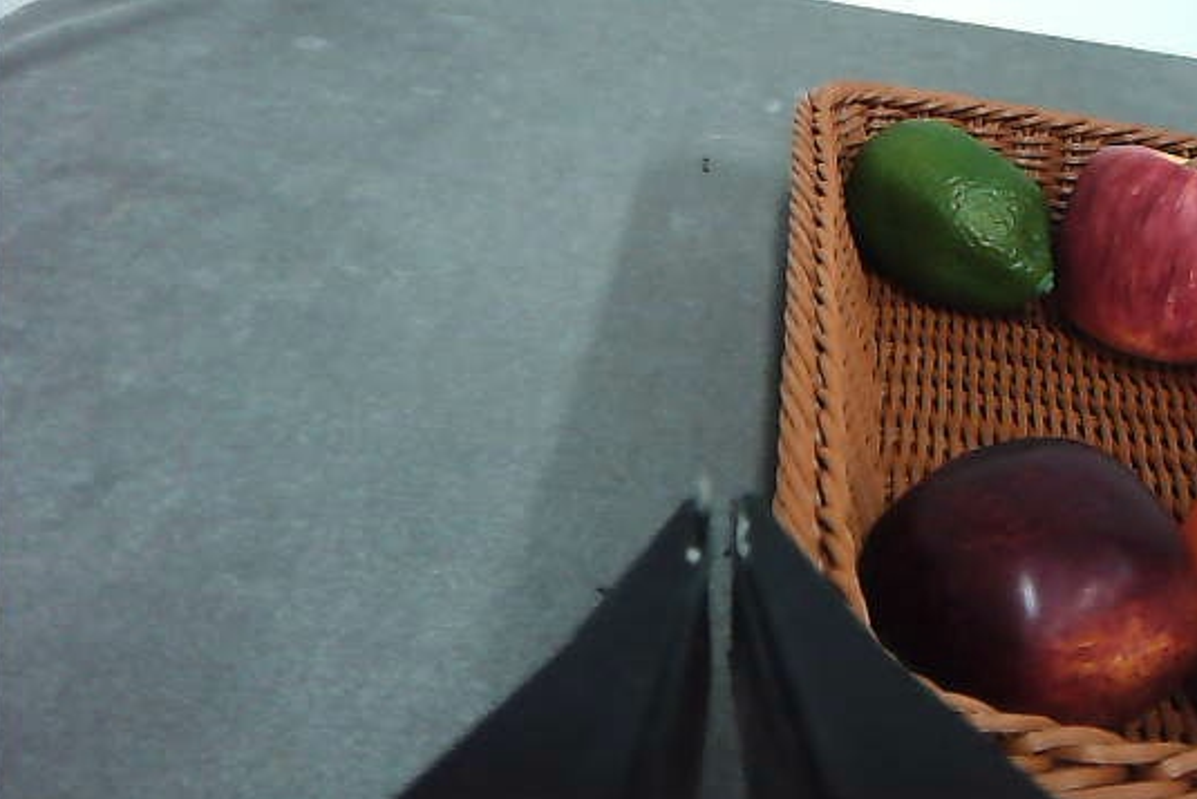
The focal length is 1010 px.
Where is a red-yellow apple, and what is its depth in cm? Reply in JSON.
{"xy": [1173, 240], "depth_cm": 32.4}
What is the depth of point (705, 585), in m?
0.104
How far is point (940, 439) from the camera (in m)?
0.310
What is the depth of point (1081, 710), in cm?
19.4
